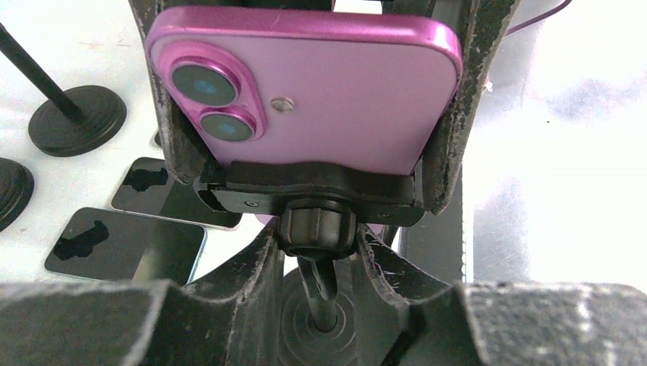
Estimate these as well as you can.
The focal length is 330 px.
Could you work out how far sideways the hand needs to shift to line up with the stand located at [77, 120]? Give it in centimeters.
30.9 to the left

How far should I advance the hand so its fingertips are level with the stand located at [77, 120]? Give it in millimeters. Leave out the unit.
241

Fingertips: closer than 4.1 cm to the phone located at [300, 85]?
No

